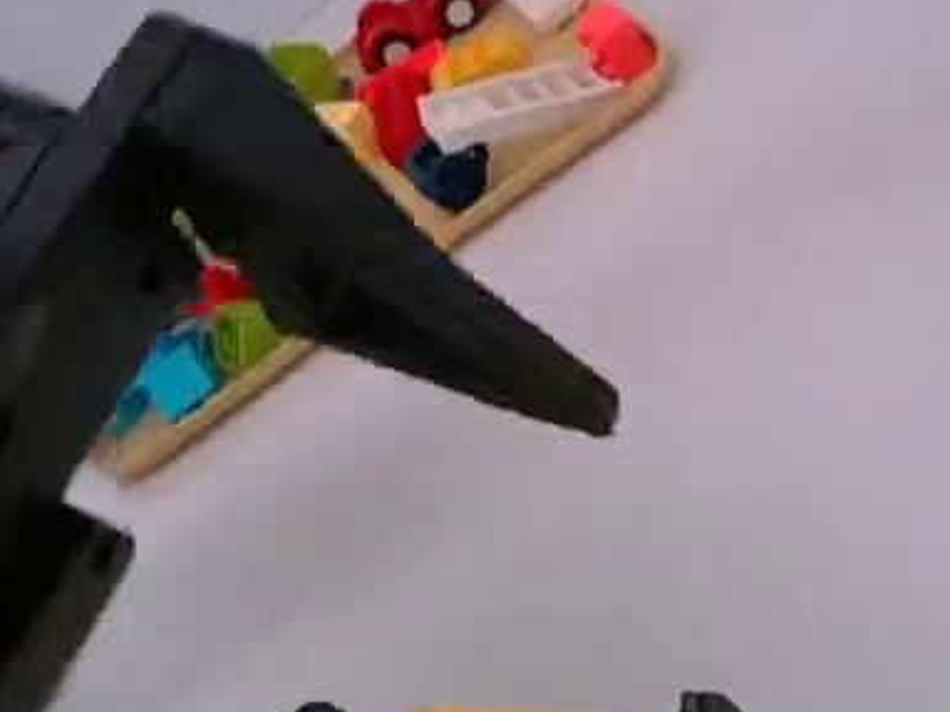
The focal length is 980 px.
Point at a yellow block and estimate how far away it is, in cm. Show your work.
Position in the image: (499, 50)
Opposite edges: (432, 70), (527, 44)
Size in pixels = sqrt((527 - 432)^2 + (70 - 44)^2) = 98 px
Physical size ≈ 5.8 cm
Depth = focal length * physical size / size in pixels = 980 * 5.8 / 98 = 58.0 cm
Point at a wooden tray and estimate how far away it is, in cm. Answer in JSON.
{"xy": [522, 162], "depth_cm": 50.1}
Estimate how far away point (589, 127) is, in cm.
48.7
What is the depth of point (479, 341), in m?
0.149
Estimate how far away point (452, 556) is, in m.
0.382
